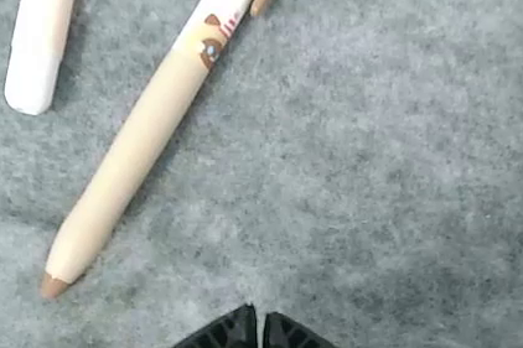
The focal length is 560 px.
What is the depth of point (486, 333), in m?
0.146
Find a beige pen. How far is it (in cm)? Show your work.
Location: (140, 123)
Opposite edges: (139, 98), (179, 123)
Span in the image = √((179 - 139)² + (123 - 98)²) = 47 px
Actual span ≈ 1.2 cm
Distance from the camera = focal length × actual span / span in the image = 560 × 1.2 / 47 = 14.3 cm
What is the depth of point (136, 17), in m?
0.163
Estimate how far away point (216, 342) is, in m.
0.121
